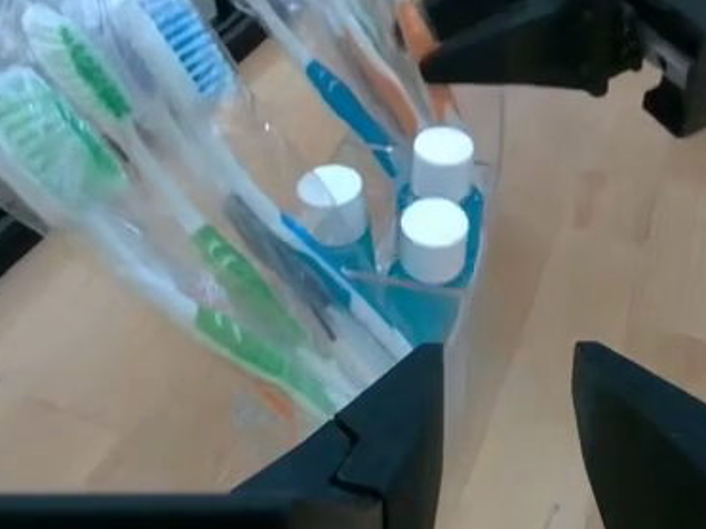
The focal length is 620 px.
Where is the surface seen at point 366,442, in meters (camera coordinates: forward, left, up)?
(0.070, -0.002, -0.020)

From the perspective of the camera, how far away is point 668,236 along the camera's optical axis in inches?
12.12

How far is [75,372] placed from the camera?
11.47 inches

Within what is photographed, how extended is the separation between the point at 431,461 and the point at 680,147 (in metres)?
0.343

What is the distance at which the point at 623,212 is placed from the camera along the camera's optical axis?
1.058ft

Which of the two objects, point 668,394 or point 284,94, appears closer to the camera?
point 668,394

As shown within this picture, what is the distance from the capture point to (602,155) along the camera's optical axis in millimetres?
354

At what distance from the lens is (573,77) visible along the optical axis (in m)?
0.245

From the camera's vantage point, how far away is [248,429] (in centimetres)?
26.4

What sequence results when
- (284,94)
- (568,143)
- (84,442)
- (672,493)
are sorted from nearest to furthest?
(672,493)
(84,442)
(568,143)
(284,94)

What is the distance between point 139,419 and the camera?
0.272m

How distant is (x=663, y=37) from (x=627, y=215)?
0.426 feet

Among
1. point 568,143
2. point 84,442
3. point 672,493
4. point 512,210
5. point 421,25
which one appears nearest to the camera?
point 672,493

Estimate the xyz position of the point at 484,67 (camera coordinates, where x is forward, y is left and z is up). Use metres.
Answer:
(0.239, -0.052, 0.078)

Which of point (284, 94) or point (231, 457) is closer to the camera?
point (231, 457)

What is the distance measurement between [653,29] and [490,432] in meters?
0.170

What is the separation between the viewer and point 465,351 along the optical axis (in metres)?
0.277

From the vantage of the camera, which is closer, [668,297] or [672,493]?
[672,493]

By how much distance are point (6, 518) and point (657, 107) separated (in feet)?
0.828

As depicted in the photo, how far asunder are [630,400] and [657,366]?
21.1cm

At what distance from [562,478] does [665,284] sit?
0.387 ft

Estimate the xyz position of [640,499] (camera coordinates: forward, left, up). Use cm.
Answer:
(7.3, -3.6, -3.0)

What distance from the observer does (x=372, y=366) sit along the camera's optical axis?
0.198 meters
